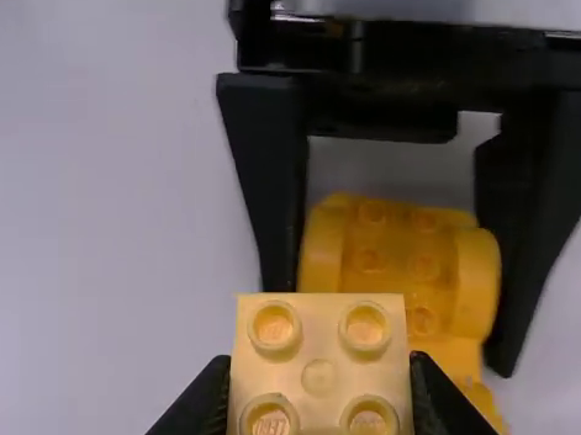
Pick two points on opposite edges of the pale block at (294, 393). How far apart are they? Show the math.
True size ≈ 3.2 cm
Edges: (230, 393), (411, 393)
Size in the image = 411 - 230 = 181 px
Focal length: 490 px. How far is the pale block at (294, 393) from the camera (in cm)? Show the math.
Distance = focal length * true size / size in the image = 490 * 3.2 / 181 = 8.7 cm
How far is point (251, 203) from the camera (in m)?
0.121
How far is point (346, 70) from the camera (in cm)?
11.5
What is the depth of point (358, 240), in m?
0.135
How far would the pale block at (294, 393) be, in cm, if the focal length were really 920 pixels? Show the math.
Distance = focal length * true size / size in the image = 920 * 3.2 / 181 = 16.3 cm
